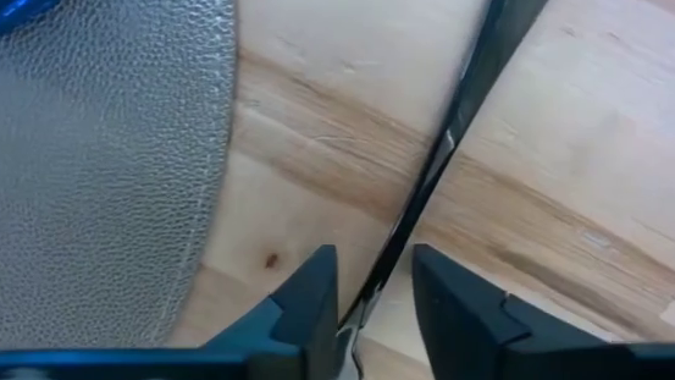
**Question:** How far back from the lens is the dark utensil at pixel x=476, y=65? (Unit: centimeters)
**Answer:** 9.8 centimeters.

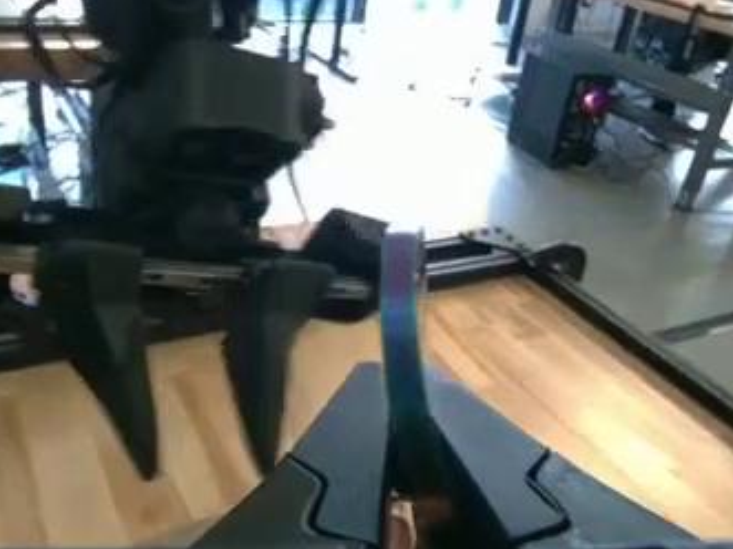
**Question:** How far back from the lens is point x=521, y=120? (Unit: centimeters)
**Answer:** 374.1 centimeters.

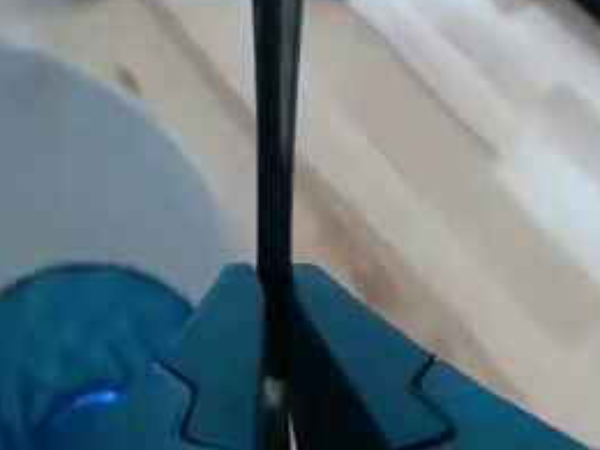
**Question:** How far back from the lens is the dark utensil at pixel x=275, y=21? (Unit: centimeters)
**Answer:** 9.5 centimeters.

